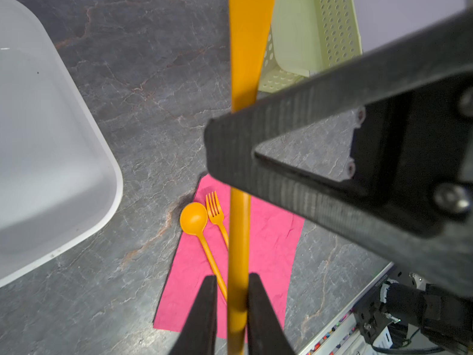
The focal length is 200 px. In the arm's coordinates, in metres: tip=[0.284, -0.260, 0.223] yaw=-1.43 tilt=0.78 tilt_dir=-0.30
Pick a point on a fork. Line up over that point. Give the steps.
Fork: pixel (212, 203)
Where the gripper would land: (226, 289)
Error right in the picture ≈ 0.063 m (measured in the arm's xy plane; from this camera angle, the point appears left of the landing spot)
Error up in the picture ≈ 0.053 m
Picture right, in the arm's axes = (cos(yaw), sin(yaw)) = (cos(-1.43), sin(-1.43)) = (0.140, -0.990)
Picture up, in the arm's axes = (-sin(yaw), cos(yaw)) = (0.990, 0.140)
Move = error right * picture right + error up * picture up = 0.063 * (0.140, -0.990) + 0.053 * (0.990, 0.140) = (0.061, -0.055) m
Target = tip + move = (0.284, -0.260) + (0.061, -0.055) = (0.345, -0.315) m
Distance to move = sqrt(0.061^2 + (-0.055)^2) = 0.082 m
Lined up before moving (within 0.02 m)? 0.082 >= 0.02, so no
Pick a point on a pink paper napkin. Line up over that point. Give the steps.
Pink paper napkin: pixel (279, 248)
Where the gripper would land: (226, 289)
Error right in the picture ≈ 0.184 m
Error up in the picture ≈ -0.014 m (measured in the arm's xy plane; from this camera angle, the point appears above the landing spot)
Picture right, in the arm's axes = (cos(yaw), sin(yaw)) = (cos(-1.43), sin(-1.43)) = (0.140, -0.990)
Picture up, in the arm's axes = (-sin(yaw), cos(yaw)) = (0.990, 0.140)
Move = error right * picture right + error up * picture up = 0.184 * (0.140, -0.990) + (-0.014) * (0.990, 0.140) = (0.012, -0.184) m
Target = tip + move = (0.284, -0.260) + (0.012, -0.184) = (0.296, -0.444) m
Distance to move = sqrt(0.012^2 + (-0.184)^2) = 0.184 m
Lined up before moving (within 0.02 m)? 0.184 >= 0.02, so no
